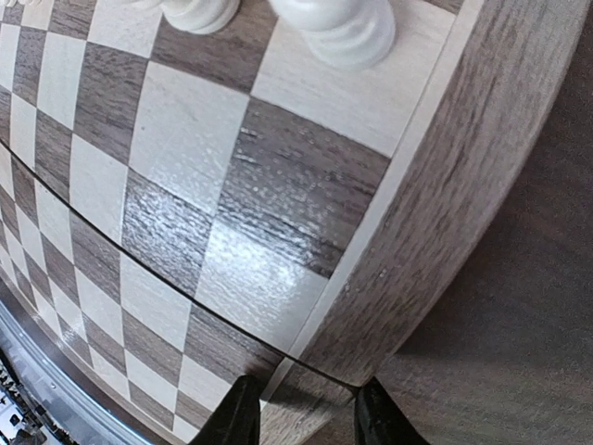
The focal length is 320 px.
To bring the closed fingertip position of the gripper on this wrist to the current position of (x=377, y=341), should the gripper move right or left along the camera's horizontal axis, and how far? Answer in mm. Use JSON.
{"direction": "right", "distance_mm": 20}

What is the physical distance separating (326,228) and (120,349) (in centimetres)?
13.3

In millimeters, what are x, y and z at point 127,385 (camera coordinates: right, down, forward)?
(-102, 97, 148)

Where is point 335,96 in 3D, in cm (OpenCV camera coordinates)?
(0.8, -2.7, 6.6)

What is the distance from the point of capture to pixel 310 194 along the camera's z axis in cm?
7.5

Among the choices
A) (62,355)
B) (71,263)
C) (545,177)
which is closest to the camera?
(545,177)

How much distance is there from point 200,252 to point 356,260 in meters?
0.048

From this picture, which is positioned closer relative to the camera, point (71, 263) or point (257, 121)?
point (257, 121)

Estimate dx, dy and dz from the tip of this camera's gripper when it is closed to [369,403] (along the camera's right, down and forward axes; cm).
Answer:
(1.7, -0.5, -1.8)

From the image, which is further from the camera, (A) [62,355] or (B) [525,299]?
(A) [62,355]

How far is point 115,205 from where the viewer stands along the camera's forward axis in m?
0.103

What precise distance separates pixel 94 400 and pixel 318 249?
350mm

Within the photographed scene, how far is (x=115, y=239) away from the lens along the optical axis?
0.358 feet

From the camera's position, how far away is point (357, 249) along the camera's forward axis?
0.248ft

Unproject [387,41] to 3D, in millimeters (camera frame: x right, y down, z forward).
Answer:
(18, -37, 57)

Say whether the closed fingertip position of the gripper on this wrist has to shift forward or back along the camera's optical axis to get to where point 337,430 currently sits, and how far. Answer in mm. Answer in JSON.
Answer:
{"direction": "forward", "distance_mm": 35}

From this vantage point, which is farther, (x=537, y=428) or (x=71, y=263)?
(x=71, y=263)

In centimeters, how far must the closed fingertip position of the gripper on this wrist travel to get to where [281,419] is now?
2.8

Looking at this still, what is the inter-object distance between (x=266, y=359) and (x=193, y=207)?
0.178ft

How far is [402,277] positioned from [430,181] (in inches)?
0.97

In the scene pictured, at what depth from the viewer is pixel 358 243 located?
0.075m

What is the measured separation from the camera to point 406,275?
0.242 feet

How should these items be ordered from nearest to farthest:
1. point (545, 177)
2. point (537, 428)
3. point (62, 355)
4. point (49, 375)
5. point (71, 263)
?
1. point (545, 177)
2. point (537, 428)
3. point (71, 263)
4. point (62, 355)
5. point (49, 375)

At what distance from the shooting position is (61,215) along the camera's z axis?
0.122m

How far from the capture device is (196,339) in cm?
10.7

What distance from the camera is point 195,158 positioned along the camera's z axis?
84mm
